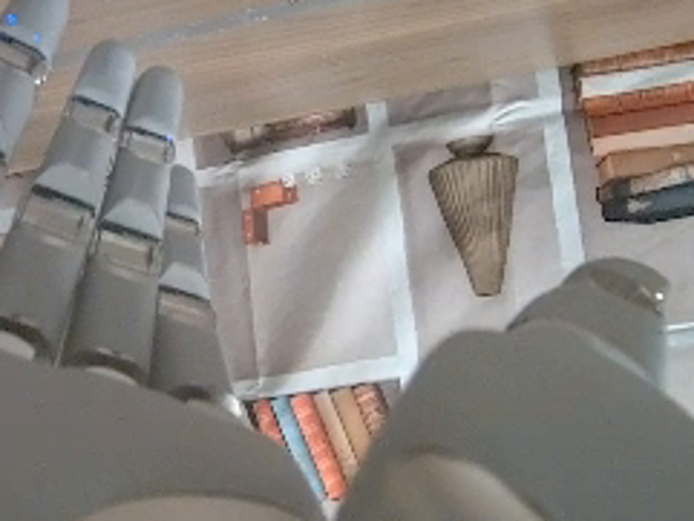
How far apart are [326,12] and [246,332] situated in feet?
1.096

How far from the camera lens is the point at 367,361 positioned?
643 mm

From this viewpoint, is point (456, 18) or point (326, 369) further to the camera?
point (326, 369)

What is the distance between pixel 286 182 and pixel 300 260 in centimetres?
7.2

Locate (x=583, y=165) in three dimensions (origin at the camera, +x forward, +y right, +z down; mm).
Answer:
(659, 196, -81)

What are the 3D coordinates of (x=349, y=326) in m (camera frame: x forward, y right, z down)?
(0.639, -0.003, 0.057)

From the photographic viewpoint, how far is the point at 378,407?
0.646m

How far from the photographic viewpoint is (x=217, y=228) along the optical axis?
2.079 ft

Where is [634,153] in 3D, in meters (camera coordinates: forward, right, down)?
(0.662, 0.237, -0.089)

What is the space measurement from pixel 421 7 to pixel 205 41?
13.1cm

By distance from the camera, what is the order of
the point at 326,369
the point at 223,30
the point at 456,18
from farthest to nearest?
the point at 326,369
the point at 456,18
the point at 223,30

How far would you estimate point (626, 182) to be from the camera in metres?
0.662

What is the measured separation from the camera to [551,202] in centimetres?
65.7

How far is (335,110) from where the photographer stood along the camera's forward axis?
625 mm

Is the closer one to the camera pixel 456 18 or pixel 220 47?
pixel 220 47

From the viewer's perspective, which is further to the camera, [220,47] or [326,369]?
[326,369]

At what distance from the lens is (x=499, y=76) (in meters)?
0.639

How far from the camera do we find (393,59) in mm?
506

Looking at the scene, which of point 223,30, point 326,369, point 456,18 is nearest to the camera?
point 223,30

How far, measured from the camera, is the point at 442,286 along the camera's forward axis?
64.9 centimetres

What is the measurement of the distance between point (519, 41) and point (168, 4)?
0.313m

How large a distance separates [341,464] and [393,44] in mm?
363

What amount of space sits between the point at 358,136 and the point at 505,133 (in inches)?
5.04
